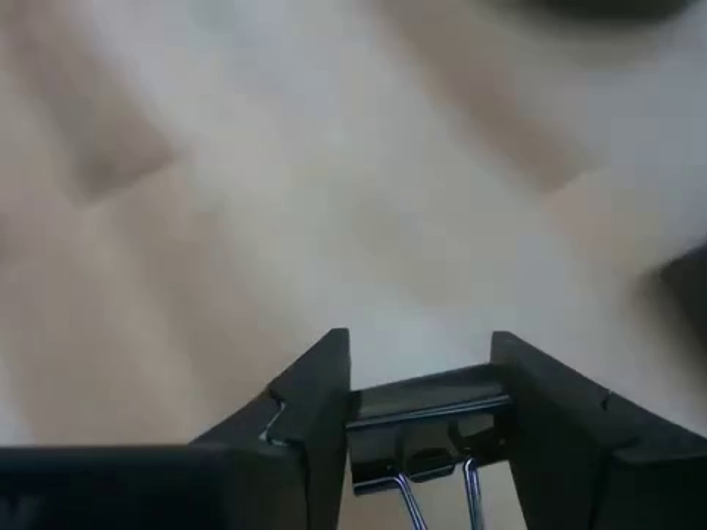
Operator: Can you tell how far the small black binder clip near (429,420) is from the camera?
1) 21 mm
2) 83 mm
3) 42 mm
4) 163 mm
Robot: 2)
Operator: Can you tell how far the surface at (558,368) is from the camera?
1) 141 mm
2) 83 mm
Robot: 2)
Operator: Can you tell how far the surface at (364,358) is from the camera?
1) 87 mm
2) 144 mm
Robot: 2)
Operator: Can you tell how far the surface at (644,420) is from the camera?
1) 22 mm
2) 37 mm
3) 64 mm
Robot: 3)
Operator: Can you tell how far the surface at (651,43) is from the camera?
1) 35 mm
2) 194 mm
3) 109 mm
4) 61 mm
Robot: 2)
